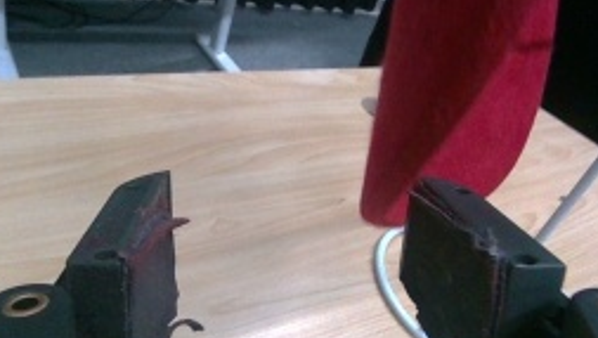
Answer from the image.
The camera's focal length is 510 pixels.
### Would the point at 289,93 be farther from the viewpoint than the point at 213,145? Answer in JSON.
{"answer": true}

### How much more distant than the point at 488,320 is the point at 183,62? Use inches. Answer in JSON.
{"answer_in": 64.0}

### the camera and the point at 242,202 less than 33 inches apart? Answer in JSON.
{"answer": true}

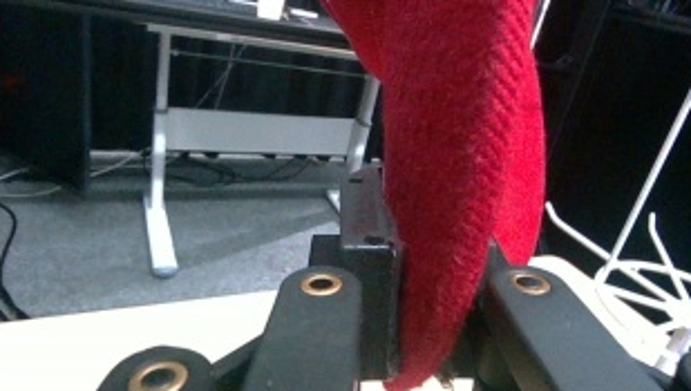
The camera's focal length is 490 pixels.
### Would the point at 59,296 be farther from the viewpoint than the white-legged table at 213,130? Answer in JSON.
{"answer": false}

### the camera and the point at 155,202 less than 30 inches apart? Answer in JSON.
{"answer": false}

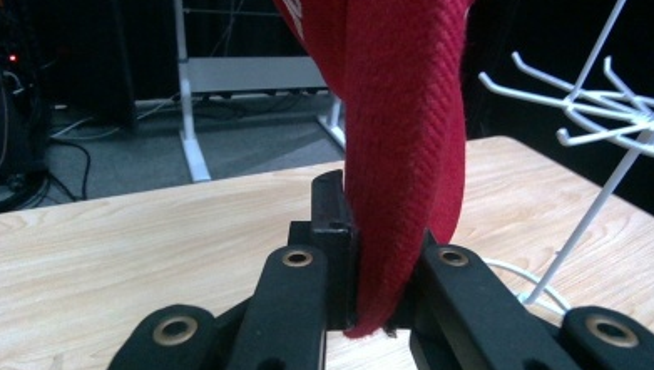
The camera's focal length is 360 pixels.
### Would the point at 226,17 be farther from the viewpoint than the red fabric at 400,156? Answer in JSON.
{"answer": true}

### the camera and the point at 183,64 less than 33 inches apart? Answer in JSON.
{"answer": false}

